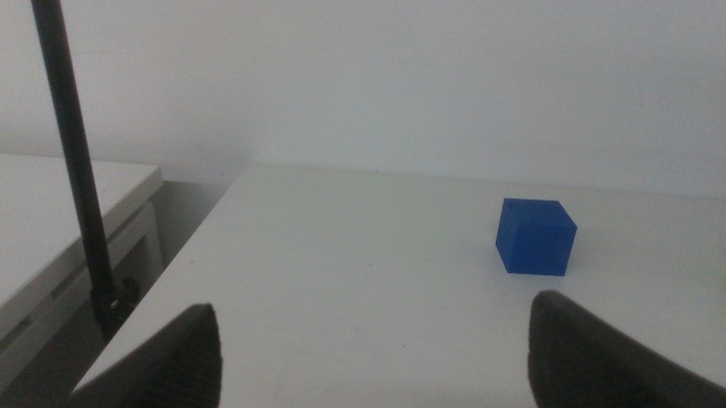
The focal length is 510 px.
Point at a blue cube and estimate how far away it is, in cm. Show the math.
Location: (534, 236)
Opposite edges: (497, 234), (573, 239)
Size in the image = √((573 − 497)² + (239 − 234)²) = 76 px
Physical size ≈ 6.9 cm
Depth = focal length × physical size ÷ size in the image = 510 × 6.9 ÷ 76 = 46.3 cm
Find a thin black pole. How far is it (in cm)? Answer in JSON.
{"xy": [77, 170], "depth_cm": 44.0}
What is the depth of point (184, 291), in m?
0.424
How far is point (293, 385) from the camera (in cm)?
33.7
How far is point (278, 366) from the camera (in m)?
0.352
